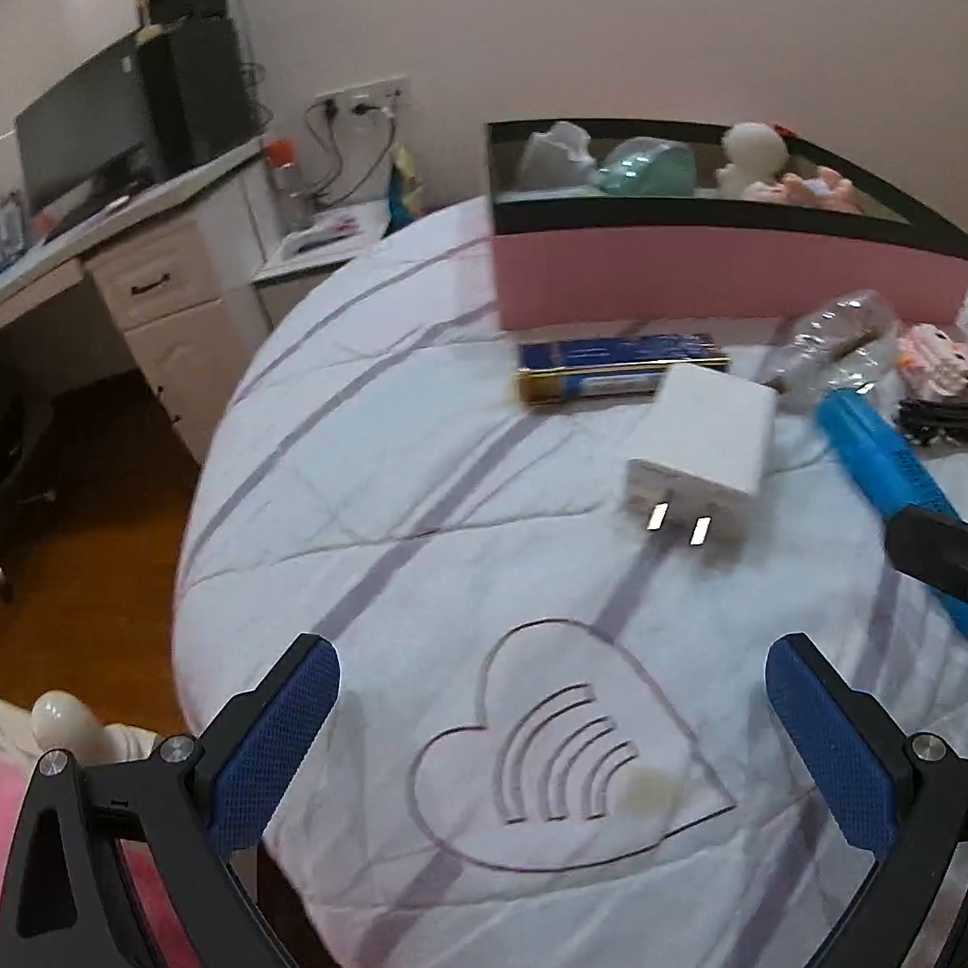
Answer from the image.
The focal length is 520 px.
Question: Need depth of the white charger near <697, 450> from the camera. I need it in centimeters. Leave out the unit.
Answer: 13.8

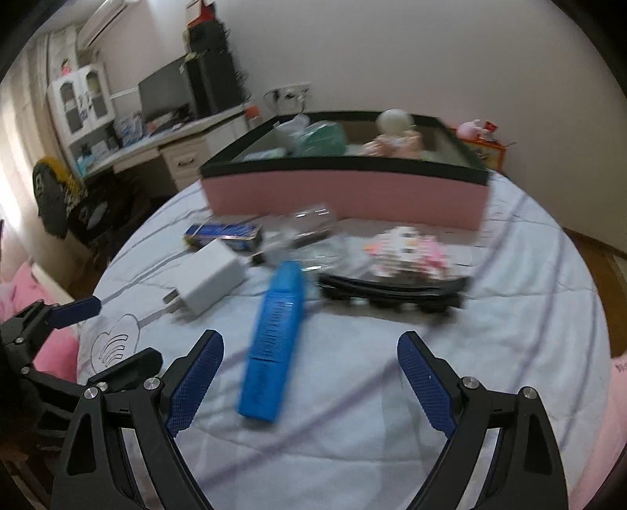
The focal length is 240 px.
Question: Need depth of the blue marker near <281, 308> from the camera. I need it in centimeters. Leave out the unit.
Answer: 13.1

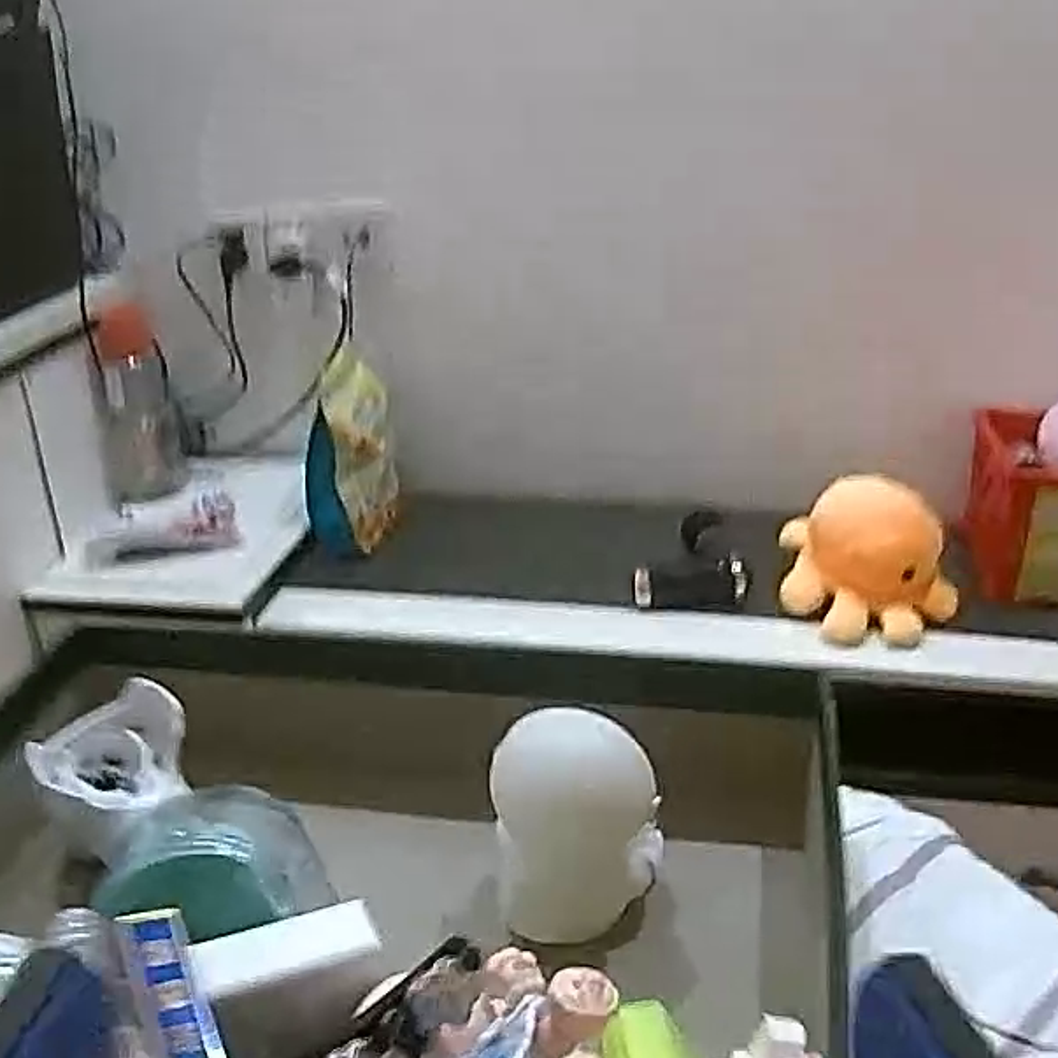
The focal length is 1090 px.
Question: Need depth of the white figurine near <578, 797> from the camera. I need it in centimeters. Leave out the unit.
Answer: 29.1

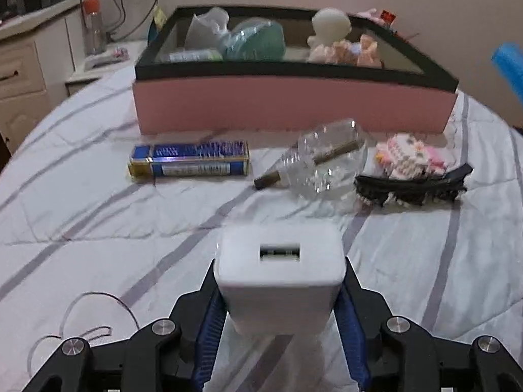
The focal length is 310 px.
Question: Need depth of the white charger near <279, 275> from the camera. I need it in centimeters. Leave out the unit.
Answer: 8.6

